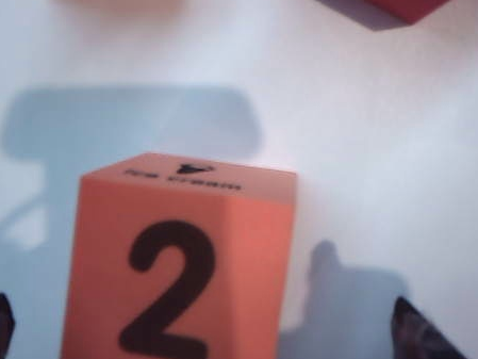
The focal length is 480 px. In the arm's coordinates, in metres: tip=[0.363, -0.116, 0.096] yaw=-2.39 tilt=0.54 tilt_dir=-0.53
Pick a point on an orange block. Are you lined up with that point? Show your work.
Orange block: pixel (183, 241)
Going straight down, the gripper lands at: (212, 292)
Gap right in the picture ≈ -0.007 m
Gap up in the picture ≈ 0.010 m
Picture right, in the arm's axes = (cos(yaw), sin(yaw)) = (cos(-2.39), sin(-2.39)) = (-0.731, -0.683)
Picture up, in the arm's axes = (-sin(yaw), cos(yaw)) = (0.683, -0.731)
Move = gap right × picture right + gap up × picture up = -0.007 × (-0.731, -0.683) + 0.010 × (0.683, -0.731) = (0.012, -0.003) m
New position = tip + move = (0.363, -0.116) + (0.012, -0.003) = (0.375, -0.119) m
Distance to move = √(0.012² + (-0.003)²) = 0.012 m
Lined up (within 0.02 m)? 0.012 < 0.02, so yes
